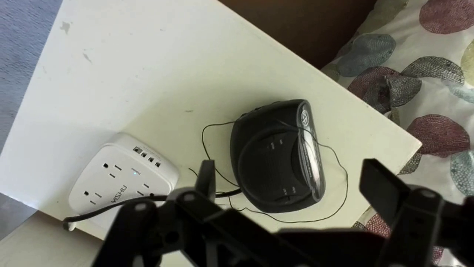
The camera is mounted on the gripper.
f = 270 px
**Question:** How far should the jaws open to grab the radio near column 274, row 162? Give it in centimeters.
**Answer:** 10.6 cm.

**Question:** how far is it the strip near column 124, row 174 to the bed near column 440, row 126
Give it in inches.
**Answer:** 23.2 in.

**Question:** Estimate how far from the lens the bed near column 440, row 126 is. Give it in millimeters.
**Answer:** 546 mm.

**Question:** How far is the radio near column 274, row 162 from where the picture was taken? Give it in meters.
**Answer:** 0.303 m.

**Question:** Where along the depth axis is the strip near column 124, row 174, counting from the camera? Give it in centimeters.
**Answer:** 31.5 cm.

